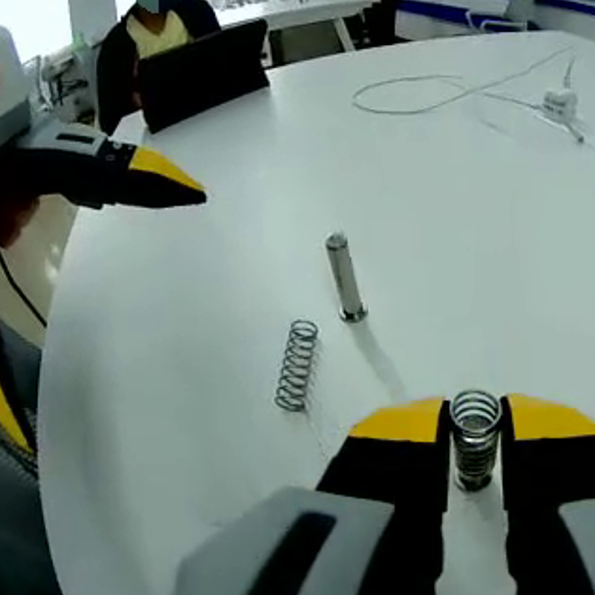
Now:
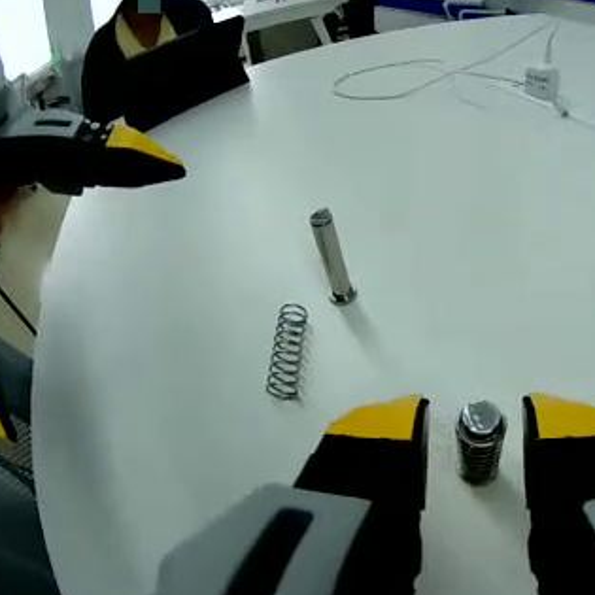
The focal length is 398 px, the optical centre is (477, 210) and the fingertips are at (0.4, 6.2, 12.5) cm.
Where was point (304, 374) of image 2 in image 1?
[311, 388]
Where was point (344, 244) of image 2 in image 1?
[357, 267]
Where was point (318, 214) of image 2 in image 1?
[333, 237]
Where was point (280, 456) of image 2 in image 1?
[287, 463]
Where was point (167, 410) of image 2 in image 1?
[177, 415]
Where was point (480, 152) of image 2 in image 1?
[495, 176]
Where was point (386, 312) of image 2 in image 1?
[395, 329]
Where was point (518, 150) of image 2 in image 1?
[533, 176]
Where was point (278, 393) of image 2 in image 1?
[286, 405]
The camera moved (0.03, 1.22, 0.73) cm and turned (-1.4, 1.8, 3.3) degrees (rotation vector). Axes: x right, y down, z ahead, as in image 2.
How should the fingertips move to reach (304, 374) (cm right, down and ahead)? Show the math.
Same point in image 1: (311, 388)
Lens distortion: too large to triangulate
Depth ≈ 17.3 cm
Right of the camera ≈ -8.7 cm
Down from the camera ≈ 8.2 cm
Offset = (right, down, depth) - fingertips = (-8.7, 8.2, 17.3) - (0.4, 6.2, 12.5) = (-9.1, 2.0, 4.8) cm
Would the fingertips close on that exact spot? no
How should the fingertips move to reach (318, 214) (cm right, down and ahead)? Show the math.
Same point in image 1: (333, 237)
Lens distortion: too large to triangulate
Depth ≈ 18.6 cm
Right of the camera ≈ -7.9 cm
Down from the camera ≈ 0.2 cm
Offset = (right, down, depth) - fingertips = (-7.9, 0.2, 18.6) - (0.4, 6.2, 12.5) = (-8.3, -6.0, 6.1) cm
Would the fingertips close on that exact spot? no
